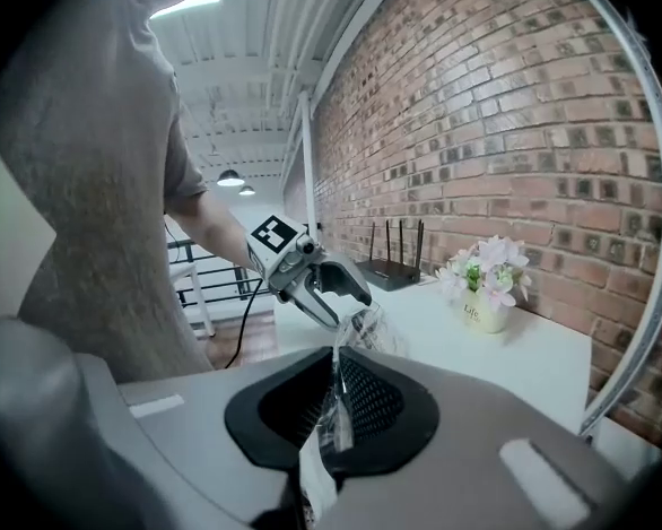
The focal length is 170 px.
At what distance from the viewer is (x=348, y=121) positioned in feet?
3.387

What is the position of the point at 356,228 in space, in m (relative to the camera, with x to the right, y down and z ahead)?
(0.185, -0.264, 1.218)

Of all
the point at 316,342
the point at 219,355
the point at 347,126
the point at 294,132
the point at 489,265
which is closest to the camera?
the point at 489,265

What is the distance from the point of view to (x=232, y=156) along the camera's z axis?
3.556 m

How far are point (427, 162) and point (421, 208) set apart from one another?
0.617ft

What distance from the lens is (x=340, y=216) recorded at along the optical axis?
1.458m

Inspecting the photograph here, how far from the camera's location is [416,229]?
2.258 ft

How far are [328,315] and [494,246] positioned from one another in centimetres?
33.1

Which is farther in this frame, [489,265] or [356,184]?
[356,184]

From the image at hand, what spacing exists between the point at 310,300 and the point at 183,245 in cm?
209.8

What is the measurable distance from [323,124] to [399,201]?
1430mm

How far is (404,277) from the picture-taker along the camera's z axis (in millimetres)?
559

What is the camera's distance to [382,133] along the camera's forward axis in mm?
750

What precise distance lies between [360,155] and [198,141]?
3574mm

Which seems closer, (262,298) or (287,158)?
(262,298)

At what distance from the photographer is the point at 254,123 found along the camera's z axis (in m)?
2.533

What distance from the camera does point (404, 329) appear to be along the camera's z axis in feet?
1.156

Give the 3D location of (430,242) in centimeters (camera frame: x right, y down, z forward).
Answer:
(40.1, -9.1, 62.3)

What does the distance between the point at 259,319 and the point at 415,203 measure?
1.935 metres

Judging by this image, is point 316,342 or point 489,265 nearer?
point 489,265

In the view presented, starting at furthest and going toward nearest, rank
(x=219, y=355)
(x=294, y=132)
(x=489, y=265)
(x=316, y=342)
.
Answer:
1. (x=294, y=132)
2. (x=219, y=355)
3. (x=316, y=342)
4. (x=489, y=265)

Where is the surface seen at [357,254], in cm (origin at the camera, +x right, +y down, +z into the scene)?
(19.8, -7.6, 125.8)

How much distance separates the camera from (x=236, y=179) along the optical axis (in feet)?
8.493
